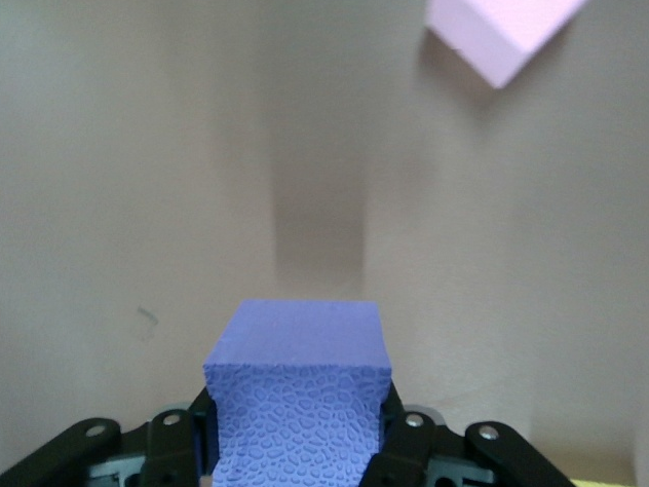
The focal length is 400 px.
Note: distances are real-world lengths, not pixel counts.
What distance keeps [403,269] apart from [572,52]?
0.534 feet

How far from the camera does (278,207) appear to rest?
0.916ft

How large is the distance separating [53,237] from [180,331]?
130mm

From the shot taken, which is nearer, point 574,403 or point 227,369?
point 227,369

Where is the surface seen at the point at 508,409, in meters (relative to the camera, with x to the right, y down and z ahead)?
(0.125, 0.112, 0.264)

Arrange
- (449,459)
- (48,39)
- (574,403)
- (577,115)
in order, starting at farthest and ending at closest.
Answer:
(48,39) > (574,403) > (577,115) > (449,459)

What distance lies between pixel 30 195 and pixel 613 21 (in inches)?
16.63

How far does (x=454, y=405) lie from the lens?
27.2cm

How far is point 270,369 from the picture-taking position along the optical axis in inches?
4.90

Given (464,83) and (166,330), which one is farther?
(166,330)

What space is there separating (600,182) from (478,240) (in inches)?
3.07

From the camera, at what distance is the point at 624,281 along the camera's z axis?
24.0 cm

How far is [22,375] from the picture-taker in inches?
13.67

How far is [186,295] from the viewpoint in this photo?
30.3 cm

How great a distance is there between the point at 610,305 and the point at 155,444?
26.3 centimetres

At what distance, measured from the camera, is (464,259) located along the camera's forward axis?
258mm

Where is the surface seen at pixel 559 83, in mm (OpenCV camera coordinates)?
(139, -95, 234)

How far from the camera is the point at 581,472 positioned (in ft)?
0.851

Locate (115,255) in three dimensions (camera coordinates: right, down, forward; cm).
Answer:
(-16.4, 0.9, 31.2)

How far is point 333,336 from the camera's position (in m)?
0.143

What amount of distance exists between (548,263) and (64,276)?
1.191ft

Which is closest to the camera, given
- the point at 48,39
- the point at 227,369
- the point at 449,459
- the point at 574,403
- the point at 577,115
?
the point at 449,459

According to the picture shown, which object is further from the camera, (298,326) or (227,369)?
(298,326)
